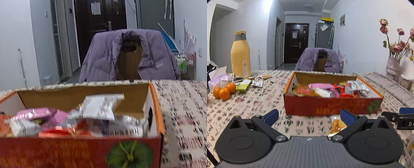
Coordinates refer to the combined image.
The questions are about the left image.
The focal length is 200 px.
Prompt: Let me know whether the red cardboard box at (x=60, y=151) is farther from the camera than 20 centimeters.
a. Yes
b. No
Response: a

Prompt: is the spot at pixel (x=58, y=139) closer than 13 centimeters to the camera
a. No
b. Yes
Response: a

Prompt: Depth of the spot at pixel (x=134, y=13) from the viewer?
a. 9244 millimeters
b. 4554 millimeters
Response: b

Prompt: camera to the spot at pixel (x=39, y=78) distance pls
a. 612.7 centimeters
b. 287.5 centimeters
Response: b

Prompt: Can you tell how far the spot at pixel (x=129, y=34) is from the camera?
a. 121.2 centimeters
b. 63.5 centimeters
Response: a

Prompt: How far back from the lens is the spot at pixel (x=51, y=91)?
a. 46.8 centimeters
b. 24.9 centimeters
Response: a

